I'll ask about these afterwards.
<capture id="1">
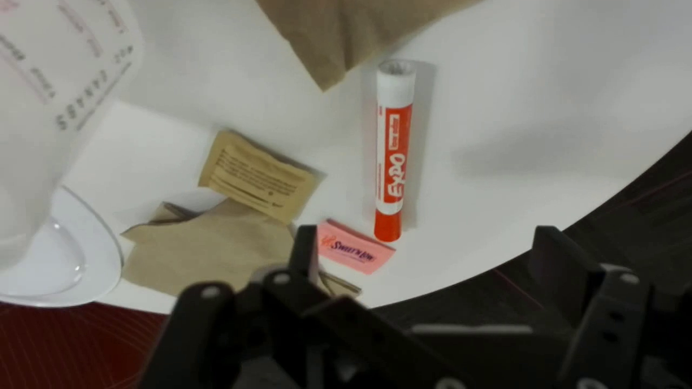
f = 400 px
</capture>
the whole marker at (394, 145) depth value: 21.1 cm
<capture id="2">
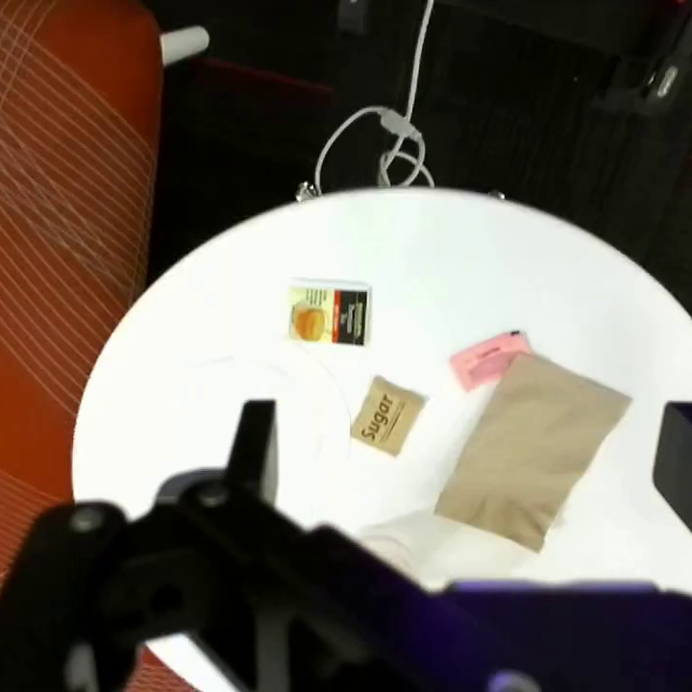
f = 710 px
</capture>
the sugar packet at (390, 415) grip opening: 4.7 cm
